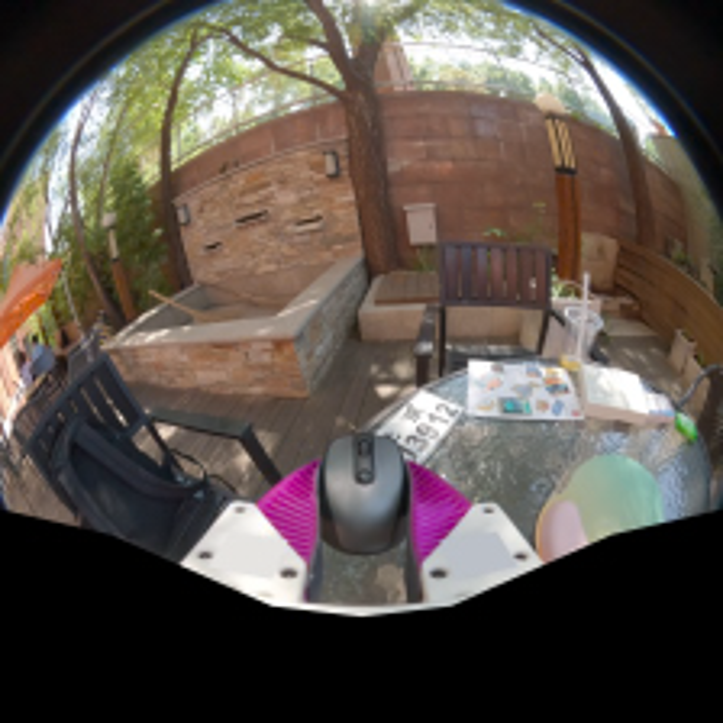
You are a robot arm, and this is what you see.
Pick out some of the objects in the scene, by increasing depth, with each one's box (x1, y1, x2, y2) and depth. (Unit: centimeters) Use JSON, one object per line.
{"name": "clear plastic cup", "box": [562, 307, 604, 371], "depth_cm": 40.4}
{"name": "sticker sheet", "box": [374, 391, 465, 465], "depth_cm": 41.2}
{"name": "sticker sheet", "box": [468, 362, 584, 420], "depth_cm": 43.6}
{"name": "brown wooden chair", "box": [413, 242, 565, 387], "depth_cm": 101.7}
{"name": "wooden bench", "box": [374, 271, 439, 307], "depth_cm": 249.0}

